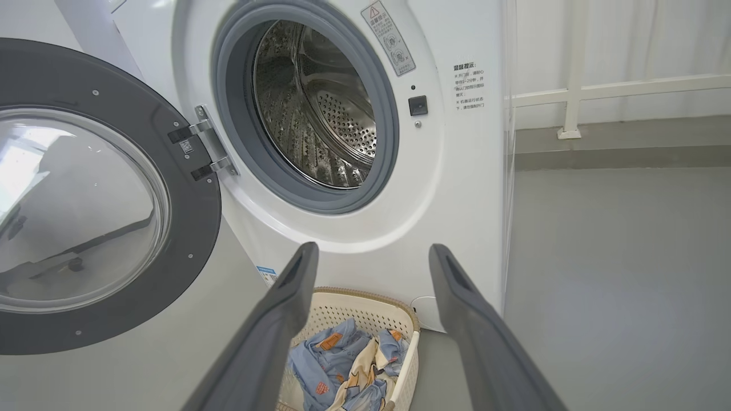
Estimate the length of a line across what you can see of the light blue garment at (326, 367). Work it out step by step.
Real size ≈ 12.2 cm
Edge pixels: (300, 383), (365, 345)
Apparent size = √((365 − 300)² + (383 − 345)²) = 75 px
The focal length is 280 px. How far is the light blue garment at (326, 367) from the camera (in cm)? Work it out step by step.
Depth = focal length × real size / apparent size = 280 × 12.2 / 75 = 45.5 cm
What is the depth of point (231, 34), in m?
0.366
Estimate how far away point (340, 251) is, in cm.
51.0
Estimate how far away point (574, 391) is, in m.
0.408
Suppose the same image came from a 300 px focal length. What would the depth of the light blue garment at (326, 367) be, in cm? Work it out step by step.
Depth = focal length × real size / apparent size = 300 × 12.2 / 75 = 48.8 cm
